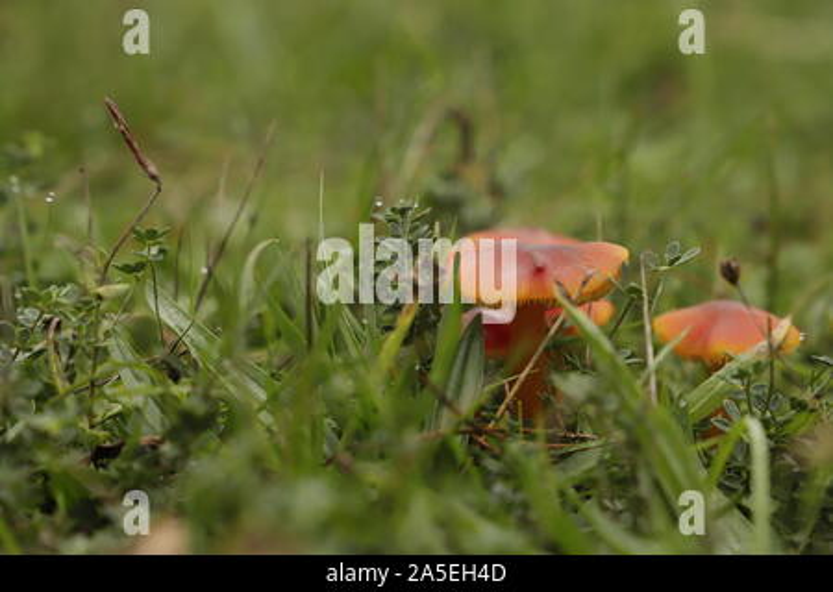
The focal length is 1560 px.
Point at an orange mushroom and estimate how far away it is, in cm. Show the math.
Pixel: (539, 295)
Opposite edges: (522, 415), (565, 237)
Size in pixels = √((565 − 522)² + (415 − 237)²) = 183 px
Real size ≈ 4.4 cm
Distance from the camera = focal length × real size / size in pixels = 1560 × 4.4 / 183 = 37.5 cm
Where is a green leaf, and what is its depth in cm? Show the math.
Pixel: (213, 354)
Opposite edges: (147, 293), (265, 398)
Size in pixels = √((265 − 147)² + (398 − 293)²) = 158 px
Real size ≈ 3.6 cm
Distance from the camera = focal length × real size / size in pixels = 1560 × 3.6 / 158 = 35.5 cm
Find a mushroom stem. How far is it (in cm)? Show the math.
Pixel: (526, 354)
Opposite edges: (528, 304), (530, 417)
Size in pixels = √((530 − 528)² + (417 − 304)²) = 113 px
Real size ≈ 2.8 cm
Distance from the camera = focal length × real size / size in pixels = 1560 × 2.8 / 113 = 38.7 cm
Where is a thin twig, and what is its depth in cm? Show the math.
Pixel: (145, 169)
Opposite edges: (102, 283), (117, 106)
Size in pixels = √((117 − 102)² + (283 − 106)²) = 178 px
Real size ≈ 4.2 cm
Distance from the camera = focal length × real size / size in pixels = 1560 × 4.2 / 178 = 36.8 cm
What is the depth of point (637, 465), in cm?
32.2
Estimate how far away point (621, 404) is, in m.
0.32
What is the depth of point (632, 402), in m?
0.32
